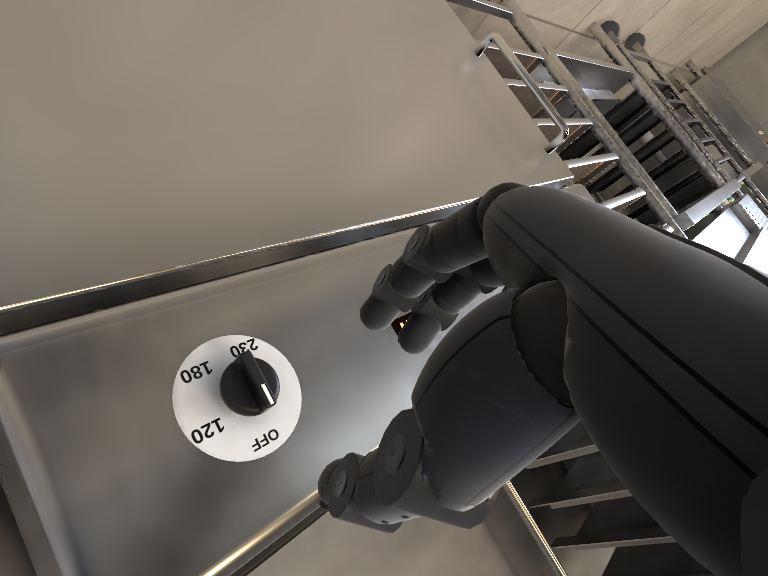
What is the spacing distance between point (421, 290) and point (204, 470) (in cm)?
16.8

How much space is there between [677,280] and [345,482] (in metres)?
0.102

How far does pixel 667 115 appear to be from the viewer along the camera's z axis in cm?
174.6

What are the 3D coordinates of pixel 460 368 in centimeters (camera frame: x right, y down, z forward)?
(1.5, 1.6, 9.0)

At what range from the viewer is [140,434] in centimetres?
24.5

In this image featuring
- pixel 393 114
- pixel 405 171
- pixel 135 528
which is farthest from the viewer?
pixel 393 114

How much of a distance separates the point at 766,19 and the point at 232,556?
4564 millimetres

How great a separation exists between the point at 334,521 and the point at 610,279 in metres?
1.102

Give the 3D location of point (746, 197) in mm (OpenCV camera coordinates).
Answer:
(1308, -326, 1638)

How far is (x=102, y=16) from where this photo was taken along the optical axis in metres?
0.376

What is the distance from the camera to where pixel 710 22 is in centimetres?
262.1

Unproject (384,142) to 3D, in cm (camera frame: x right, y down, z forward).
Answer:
(0.1, -16.5, 51.5)

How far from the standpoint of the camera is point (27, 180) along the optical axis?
0.279 m

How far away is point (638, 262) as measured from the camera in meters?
0.074

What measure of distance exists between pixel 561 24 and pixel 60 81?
1.859m

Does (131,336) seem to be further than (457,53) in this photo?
No

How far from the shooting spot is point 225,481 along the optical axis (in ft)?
0.841

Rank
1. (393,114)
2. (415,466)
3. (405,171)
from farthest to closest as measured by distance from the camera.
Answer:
1. (393,114)
2. (405,171)
3. (415,466)

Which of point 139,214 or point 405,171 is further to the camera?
point 405,171

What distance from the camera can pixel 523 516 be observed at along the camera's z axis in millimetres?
1109

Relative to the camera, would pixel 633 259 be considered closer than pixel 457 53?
Yes

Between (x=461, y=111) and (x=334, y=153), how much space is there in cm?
29.2

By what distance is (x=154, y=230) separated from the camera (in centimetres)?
30.9
